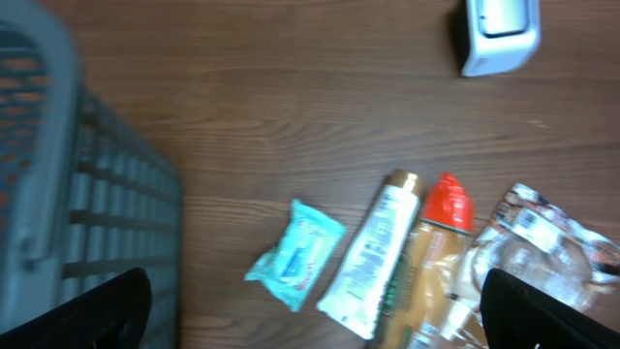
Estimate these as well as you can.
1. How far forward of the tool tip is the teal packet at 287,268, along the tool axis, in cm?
Approximately 23.9 cm
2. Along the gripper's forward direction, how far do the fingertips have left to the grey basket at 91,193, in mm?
Approximately 129 mm
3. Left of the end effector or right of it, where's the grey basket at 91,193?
Left
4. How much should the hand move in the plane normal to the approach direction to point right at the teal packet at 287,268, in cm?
Left: 3.1 cm, then down: 21.2 cm
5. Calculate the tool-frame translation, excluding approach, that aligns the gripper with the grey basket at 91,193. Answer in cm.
Left: 16.1 cm, then down: 4.1 cm
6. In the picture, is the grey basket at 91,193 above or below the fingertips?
Above
